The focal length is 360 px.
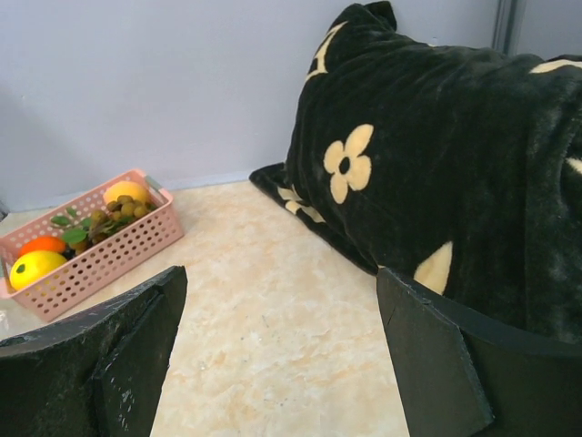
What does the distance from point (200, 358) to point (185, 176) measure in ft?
1.601

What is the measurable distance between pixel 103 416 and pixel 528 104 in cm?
34.3

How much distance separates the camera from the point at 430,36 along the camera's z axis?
2.041 ft

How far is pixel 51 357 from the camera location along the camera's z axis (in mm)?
62

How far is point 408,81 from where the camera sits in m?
0.414

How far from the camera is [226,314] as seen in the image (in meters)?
0.521

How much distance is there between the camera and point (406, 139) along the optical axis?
378 millimetres

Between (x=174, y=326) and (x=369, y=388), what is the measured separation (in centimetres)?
33.6

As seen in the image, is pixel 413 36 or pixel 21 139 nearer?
pixel 413 36

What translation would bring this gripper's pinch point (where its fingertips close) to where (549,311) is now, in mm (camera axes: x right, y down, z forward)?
(193, 46, 109)

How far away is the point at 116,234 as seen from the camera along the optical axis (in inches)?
22.93

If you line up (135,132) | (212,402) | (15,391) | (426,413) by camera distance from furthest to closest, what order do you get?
(135,132)
(212,402)
(426,413)
(15,391)

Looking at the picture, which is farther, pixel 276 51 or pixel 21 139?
pixel 21 139

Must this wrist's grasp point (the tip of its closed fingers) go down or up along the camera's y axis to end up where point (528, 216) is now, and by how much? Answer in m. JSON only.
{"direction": "up", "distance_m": 0.024}

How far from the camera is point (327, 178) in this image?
50.1 centimetres

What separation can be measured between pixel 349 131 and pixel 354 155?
38mm

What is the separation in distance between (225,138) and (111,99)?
248 millimetres

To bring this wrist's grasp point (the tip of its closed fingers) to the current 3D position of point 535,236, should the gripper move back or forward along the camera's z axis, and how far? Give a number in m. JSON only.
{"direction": "forward", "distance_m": 0.110}

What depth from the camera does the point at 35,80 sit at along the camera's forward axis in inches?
28.38

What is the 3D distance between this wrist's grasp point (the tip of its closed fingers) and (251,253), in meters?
0.467

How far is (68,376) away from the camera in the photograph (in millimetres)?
67

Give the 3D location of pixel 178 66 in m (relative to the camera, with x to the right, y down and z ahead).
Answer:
(-0.218, -0.301, 0.687)

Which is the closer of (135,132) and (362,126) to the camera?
(362,126)

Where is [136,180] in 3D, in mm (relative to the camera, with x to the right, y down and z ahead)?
(-323, -85, 744)

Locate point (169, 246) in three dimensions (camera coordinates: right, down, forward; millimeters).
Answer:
(-228, 46, 669)

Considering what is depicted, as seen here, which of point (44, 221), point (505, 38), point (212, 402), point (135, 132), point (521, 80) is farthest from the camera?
point (135, 132)

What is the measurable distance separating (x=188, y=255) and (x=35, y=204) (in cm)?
57.2
